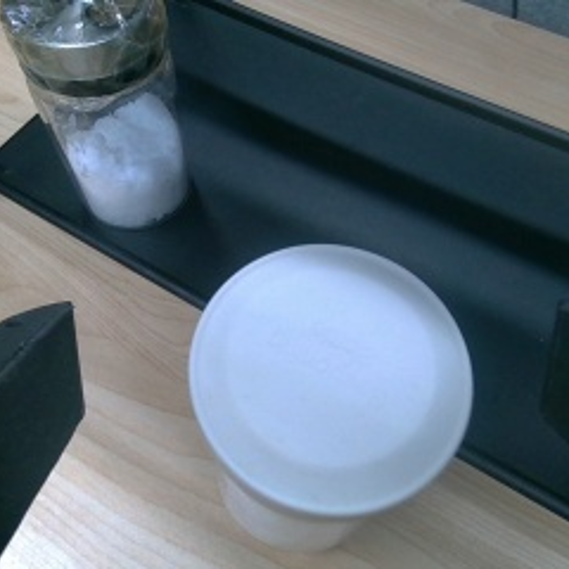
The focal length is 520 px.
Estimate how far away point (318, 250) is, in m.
0.129
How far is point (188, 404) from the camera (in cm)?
26.2
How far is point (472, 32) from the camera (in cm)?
40.1
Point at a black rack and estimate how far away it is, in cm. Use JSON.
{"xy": [491, 178], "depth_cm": 31.7}
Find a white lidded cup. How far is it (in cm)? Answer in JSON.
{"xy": [330, 385], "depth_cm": 11.2}
